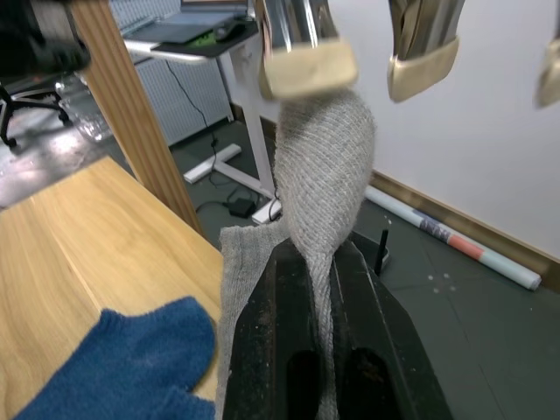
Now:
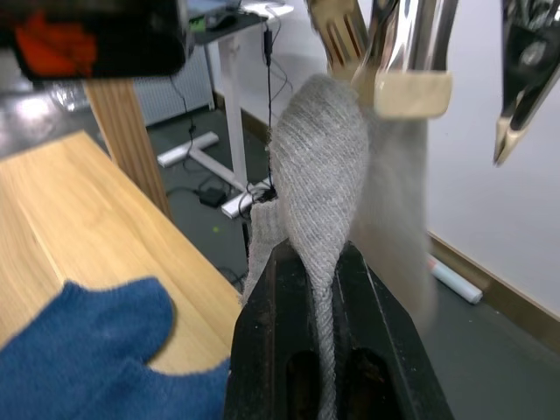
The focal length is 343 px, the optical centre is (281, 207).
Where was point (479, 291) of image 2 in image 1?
[537, 276]
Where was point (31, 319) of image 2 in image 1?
[72, 352]
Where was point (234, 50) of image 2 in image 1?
[246, 58]
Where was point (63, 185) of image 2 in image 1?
[93, 212]
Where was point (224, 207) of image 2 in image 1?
[254, 217]
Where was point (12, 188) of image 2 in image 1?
[46, 220]
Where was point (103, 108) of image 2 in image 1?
[124, 130]
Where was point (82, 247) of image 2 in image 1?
[116, 272]
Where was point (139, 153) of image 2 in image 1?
[164, 171]
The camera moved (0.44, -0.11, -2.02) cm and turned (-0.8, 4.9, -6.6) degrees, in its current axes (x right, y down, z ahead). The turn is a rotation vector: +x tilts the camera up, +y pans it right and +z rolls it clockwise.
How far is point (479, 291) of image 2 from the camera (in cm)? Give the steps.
Same point in image 1: (537, 276)
Lens distortion: small
With the camera's turn undone = (537, 276) rotated by (0.8, -4.9, 6.6) degrees = (485, 293)
Parallax in x = 485 - 479 = 6 px, too small to triangulate
Depth by eye ~ 98.7 cm
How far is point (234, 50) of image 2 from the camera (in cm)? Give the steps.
Same point in image 1: (246, 58)
Lens distortion: small
With the camera's turn undone = (246, 58) rotated by (0.8, -4.9, 6.6) degrees = (234, 46)
Parallax in y = 46 - 50 = -4 px, too small to triangulate
Depth by eye ~ 101.0 cm
